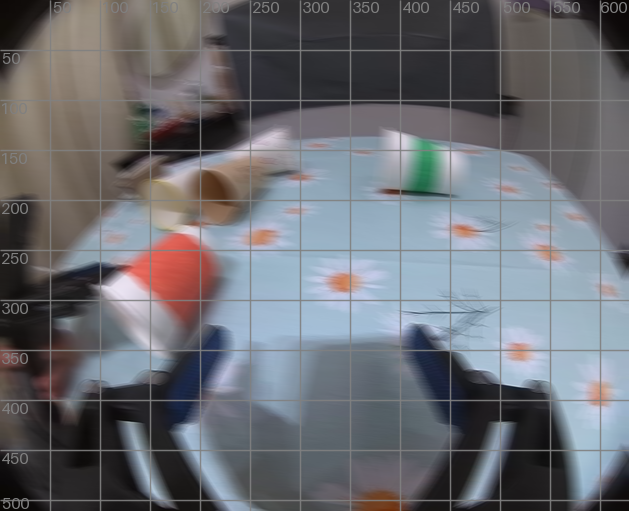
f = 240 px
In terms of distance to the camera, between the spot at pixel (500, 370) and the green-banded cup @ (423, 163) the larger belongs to the green-banded cup @ (423, 163).
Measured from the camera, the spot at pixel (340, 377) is 13 cm away.
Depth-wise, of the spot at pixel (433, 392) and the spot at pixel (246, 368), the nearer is the spot at pixel (433, 392).
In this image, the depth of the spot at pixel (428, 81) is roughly 65 cm.
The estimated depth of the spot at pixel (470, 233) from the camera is 20 cm.
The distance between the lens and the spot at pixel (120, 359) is 15 cm.
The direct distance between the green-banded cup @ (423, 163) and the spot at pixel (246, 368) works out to 25 cm.
